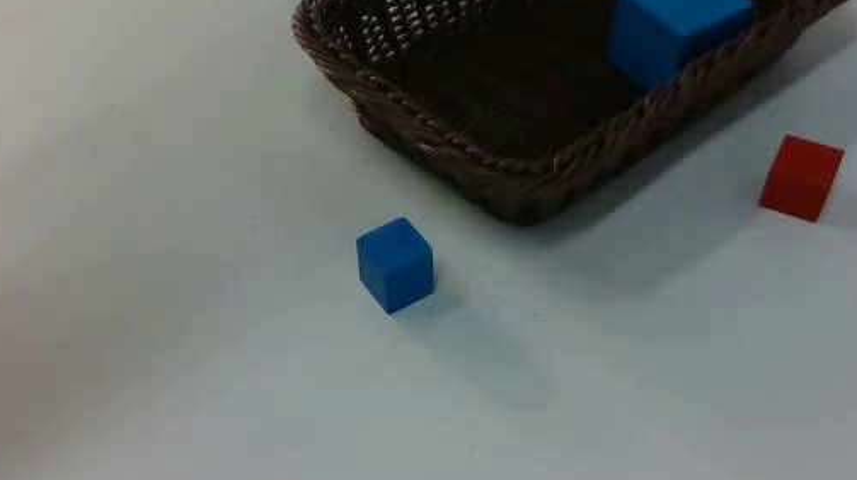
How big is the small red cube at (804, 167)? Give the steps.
Physical size ≈ 3.7 cm
Endpoints: (789, 213), (813, 142)
Apparent size = √((813 - 789)² + (213 - 142)²) = 75 px
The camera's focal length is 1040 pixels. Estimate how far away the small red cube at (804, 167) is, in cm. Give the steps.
Distance from the camera = focal length · physical size / apparent size = 1040 · 3.7 / 75 = 51.3 cm
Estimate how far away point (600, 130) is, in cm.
49.1
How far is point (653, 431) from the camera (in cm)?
45.8
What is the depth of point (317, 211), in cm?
55.7
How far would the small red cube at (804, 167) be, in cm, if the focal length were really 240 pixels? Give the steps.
Distance from the camera = focal length · physical size / apparent size = 240 · 3.7 / 75 = 11.8 cm
